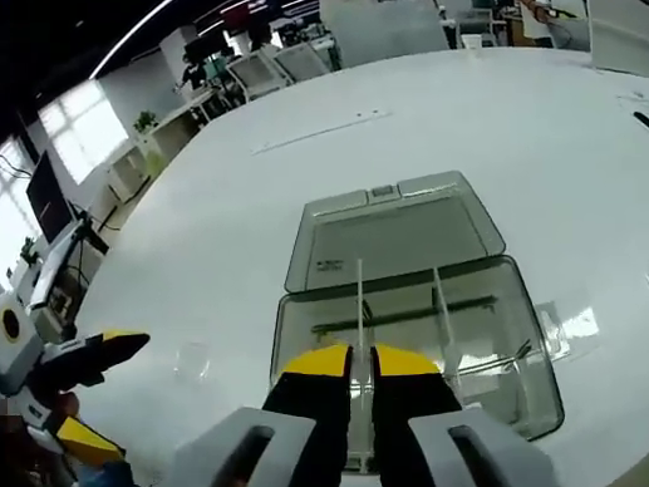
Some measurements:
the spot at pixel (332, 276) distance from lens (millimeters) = 204
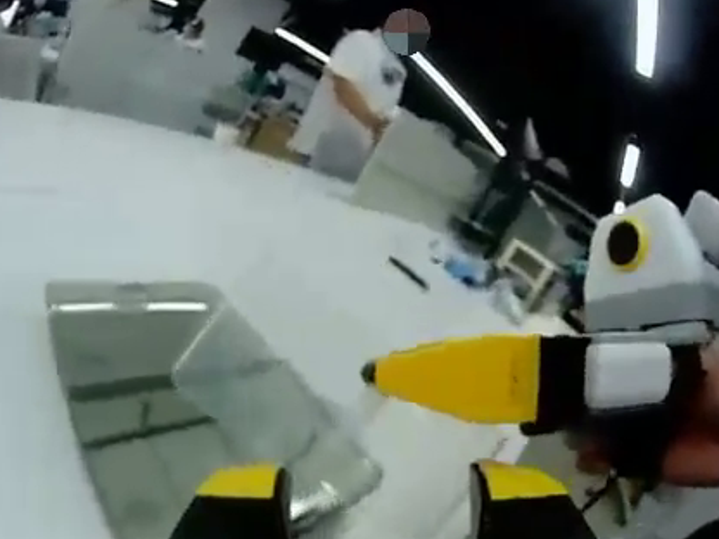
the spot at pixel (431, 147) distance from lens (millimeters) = 1328
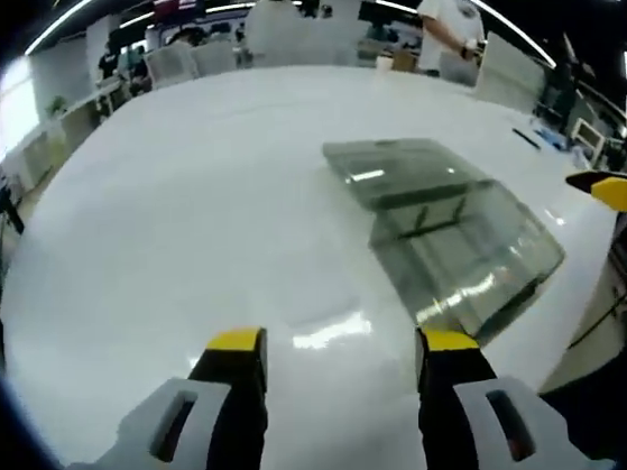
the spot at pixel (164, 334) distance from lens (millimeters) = 140
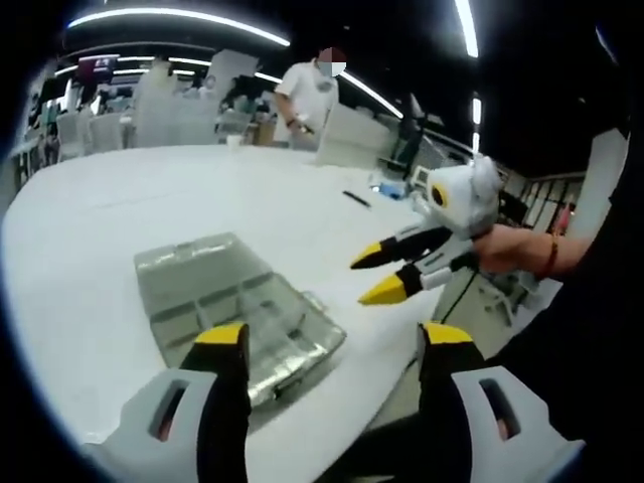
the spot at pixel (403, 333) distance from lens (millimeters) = 280
